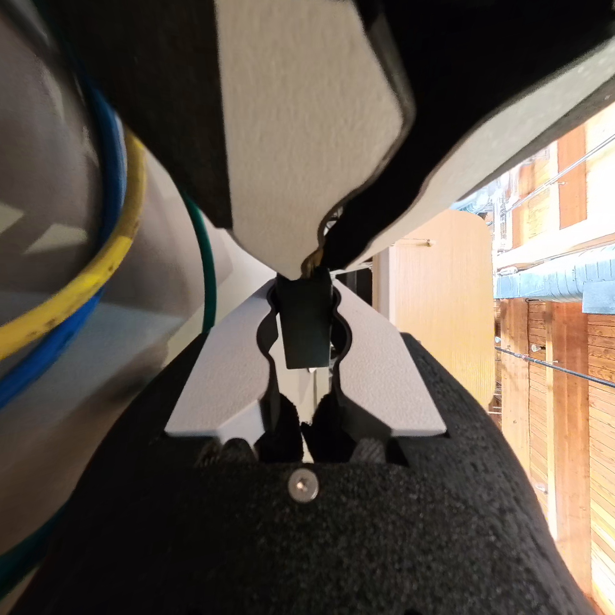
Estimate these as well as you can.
Relative to the camera, the black switch at pixel x=304, y=326 sits at a depth of 0.122m.
From the lens, the wooden wall at pixel x=565, y=416 is about 3.333m away.
The camera depth at the spot at pixel x=275, y=461 is 0.087m.
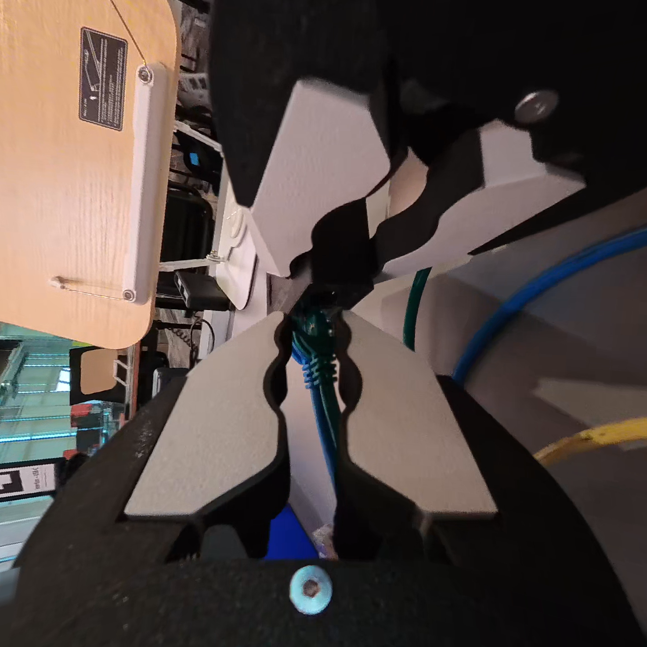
Relative to the camera, the light wooden board at pixel x=33, y=127 sits at a depth of 0.333m.
From the lens, the small black switch at pixel x=341, y=262 is about 0.126m away.
The camera depth at the spot at pixel x=619, y=402 is 0.121m.
